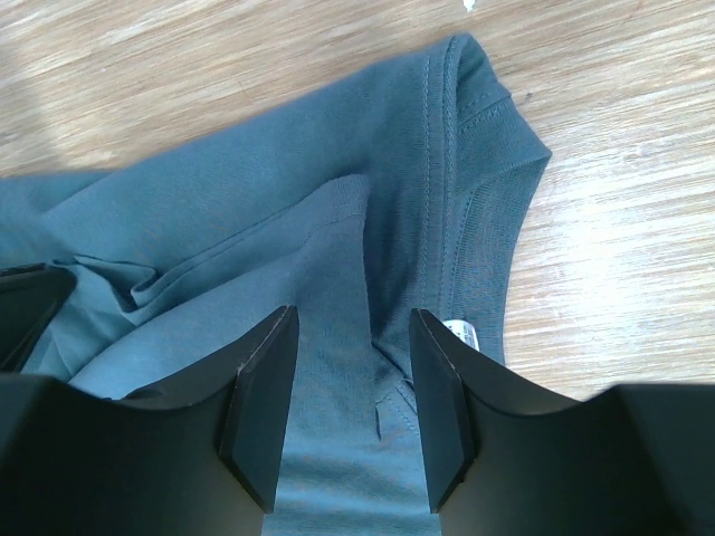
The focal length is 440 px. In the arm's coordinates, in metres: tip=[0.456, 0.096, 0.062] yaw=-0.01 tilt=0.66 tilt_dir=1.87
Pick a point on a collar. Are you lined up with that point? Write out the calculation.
Collar: at (493, 190)
Going straight down, the gripper lands at: (362, 303)
Offset right in the picture ≈ 0.046 m
Offset up in the picture ≈ 0.041 m
Picture right, in the arm's axes = (cos(yaw), sin(yaw)) = (cos(-0.01), sin(-0.01)) = (1.000, -0.010)
Picture up, in the arm's axes = (-sin(yaw), cos(yaw)) = (0.010, 1.000)
Move = offset right · picture right + offset up · picture up = 0.046 · (1.000, -0.010) + 0.041 · (0.010, 1.000) = (0.046, 0.041) m
Target = tip + move = (0.456, 0.096) + (0.046, 0.041) = (0.502, 0.137) m
Length of the move = √(0.046² + 0.041²) = 0.062 m
Lined up (within 0.02 m)? 0.062 ≥ 0.02, so no
